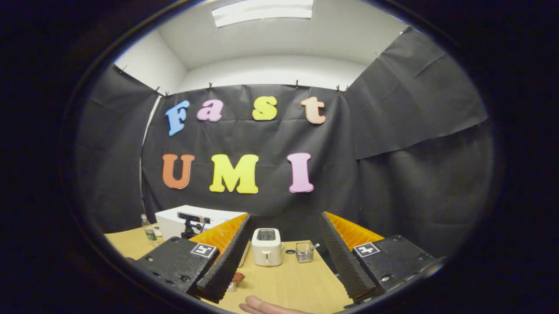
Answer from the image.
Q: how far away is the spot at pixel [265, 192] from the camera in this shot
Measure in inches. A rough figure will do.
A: Roughly 36 inches from the viewpoint.
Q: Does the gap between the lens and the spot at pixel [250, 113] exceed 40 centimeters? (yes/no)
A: Yes
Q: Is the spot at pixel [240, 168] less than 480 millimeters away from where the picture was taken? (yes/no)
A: No
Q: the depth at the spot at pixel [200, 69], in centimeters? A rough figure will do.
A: It's 128 centimeters away.
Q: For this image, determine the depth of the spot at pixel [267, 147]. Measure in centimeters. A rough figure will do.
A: It's 100 centimeters away.
